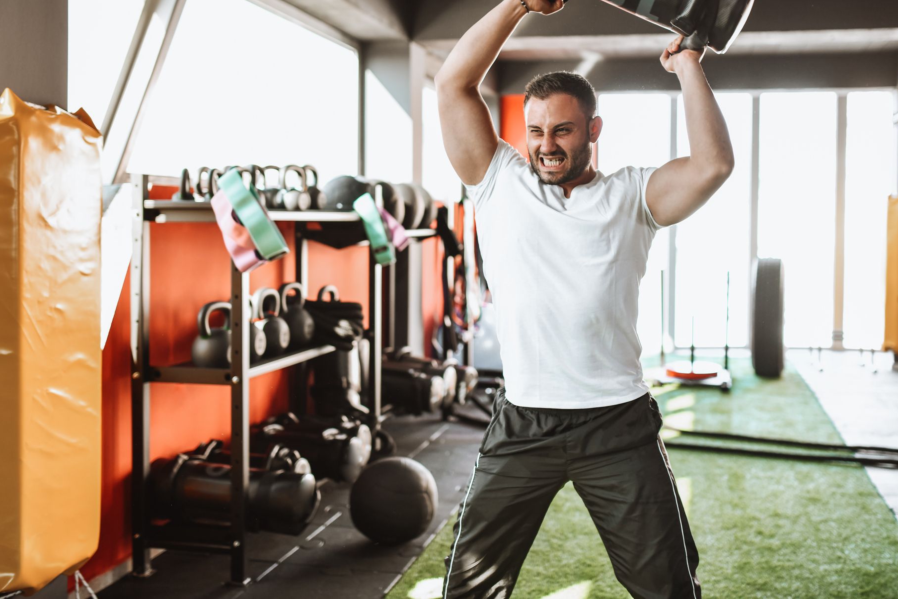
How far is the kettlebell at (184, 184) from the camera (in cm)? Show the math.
Opposite edges: (183, 168), (183, 200)
True span ≈ 11.1 cm
Span in pixels = 200 − 168 = 32 px
Focal length ≈ 790 px
Distance from the camera = focal length × true span / span in pixels = 790 × 11.1 / 32 = 274.0 cm
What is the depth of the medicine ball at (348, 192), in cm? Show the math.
Opposite edges: (321, 191), (368, 191)
True span ≈ 21.2 cm
Span in pixels = 368 − 321 = 47 px
Distance from the camera = focal length × true span / span in pixels = 790 × 21.2 / 47 = 356.3 cm
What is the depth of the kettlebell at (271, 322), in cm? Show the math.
Opposite edges: (261, 288), (279, 354)
True span ≈ 26.1 cm
Span in pixels = √((279 − 261)² + (354 − 288)²) = 68 px
Distance from the camera = focal length × true span / span in pixels = 790 × 26.1 / 68 = 303.2 cm
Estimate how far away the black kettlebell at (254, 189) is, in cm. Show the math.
Opposite edges: (244, 166), (266, 207)
True span ≈ 17.4 cm
Span in pixels = √((266 − 244)² + (207 − 166)²) = 47 px
Distance from the camera = focal length × true span / span in pixels = 790 × 17.4 / 47 = 292.5 cm
